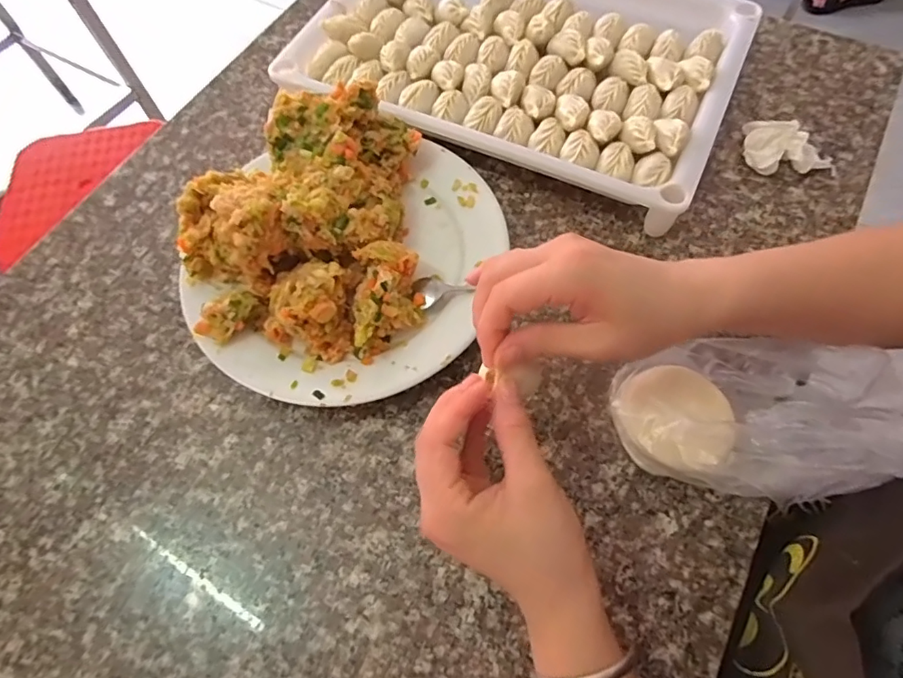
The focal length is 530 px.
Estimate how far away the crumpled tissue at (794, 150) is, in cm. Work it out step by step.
Edges: (745, 163), (831, 159)
Physical size ≈ 7.2 cm
Apparent size = √((831 − 745)² + (163 − 159)²) = 86 px
Depth = focal length × physical size ÷ apparent size = 530 × 7.2 ÷ 86 = 44.4 cm
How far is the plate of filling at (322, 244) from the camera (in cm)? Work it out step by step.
Edges: (176, 244), (507, 244)
Physical size ≈ 24.5 cm
Apparent size = 507 − 176 = 331 px
Depth = focal length × physical size ÷ apparent size = 530 × 24.5 ÷ 331 = 39.2 cm
